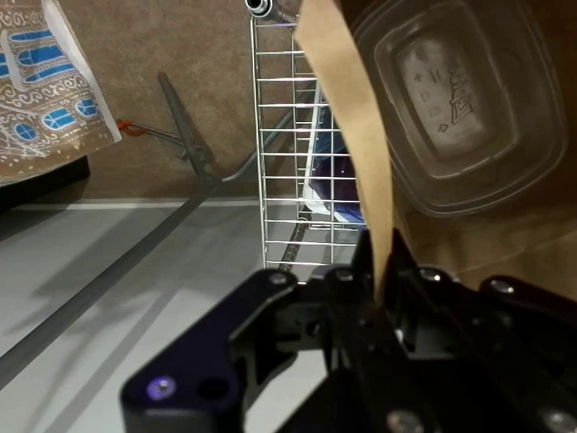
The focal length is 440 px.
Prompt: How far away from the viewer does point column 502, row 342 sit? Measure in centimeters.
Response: 9.1 centimeters

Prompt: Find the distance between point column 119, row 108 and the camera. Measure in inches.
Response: 63.9 inches

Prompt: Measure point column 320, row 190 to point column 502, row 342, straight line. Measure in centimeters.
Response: 66.5 centimeters

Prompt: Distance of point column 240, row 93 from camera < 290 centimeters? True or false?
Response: True

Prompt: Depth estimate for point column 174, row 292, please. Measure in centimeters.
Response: 97.3 centimeters

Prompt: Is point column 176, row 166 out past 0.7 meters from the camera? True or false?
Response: True

